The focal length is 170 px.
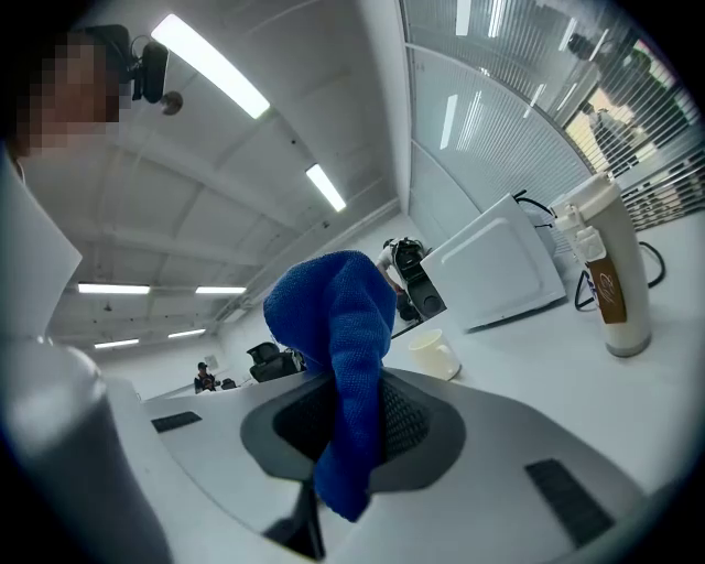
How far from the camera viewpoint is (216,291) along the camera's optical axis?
2846 millimetres

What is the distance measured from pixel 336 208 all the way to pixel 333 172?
2.795 ft

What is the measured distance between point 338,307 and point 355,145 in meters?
3.68

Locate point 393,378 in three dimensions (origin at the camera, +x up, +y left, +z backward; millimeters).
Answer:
(-54, -21, -86)

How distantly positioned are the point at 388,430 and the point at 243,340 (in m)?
6.00

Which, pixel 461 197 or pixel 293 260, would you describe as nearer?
pixel 461 197

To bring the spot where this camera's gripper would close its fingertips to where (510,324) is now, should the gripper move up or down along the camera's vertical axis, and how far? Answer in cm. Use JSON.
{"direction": "down", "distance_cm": 4.1}

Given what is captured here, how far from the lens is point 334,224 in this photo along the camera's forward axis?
3.86 meters

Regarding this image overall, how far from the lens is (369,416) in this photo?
0.08 meters

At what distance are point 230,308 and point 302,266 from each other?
5787 mm

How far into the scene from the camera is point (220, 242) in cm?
291.3

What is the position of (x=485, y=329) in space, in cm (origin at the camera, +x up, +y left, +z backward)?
(-12.0, -33.2, -36.4)

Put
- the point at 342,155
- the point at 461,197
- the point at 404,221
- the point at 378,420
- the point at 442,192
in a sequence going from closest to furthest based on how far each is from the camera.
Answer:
1. the point at 378,420
2. the point at 461,197
3. the point at 442,192
4. the point at 342,155
5. the point at 404,221

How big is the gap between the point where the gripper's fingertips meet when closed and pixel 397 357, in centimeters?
54.5

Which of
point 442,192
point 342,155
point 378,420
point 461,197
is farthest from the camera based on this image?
point 342,155

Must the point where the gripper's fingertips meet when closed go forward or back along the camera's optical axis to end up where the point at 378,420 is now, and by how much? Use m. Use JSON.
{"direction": "back", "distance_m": 0.027}

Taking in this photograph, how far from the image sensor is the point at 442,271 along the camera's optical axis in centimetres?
43.2

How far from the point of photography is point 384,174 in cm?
323.9

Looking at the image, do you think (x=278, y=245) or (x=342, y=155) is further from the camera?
(x=278, y=245)

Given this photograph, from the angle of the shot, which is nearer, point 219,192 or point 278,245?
point 219,192

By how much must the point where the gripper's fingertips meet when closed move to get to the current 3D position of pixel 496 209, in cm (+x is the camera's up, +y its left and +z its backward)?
(20.7, -29.8, -16.7)

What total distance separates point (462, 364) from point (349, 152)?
366.5cm

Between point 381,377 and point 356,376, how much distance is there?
16mm

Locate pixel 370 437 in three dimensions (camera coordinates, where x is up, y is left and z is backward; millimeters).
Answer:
(-86, -8, -74)

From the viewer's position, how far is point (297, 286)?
95 millimetres

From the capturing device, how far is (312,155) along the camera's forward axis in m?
2.49

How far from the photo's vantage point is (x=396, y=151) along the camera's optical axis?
2.19 meters
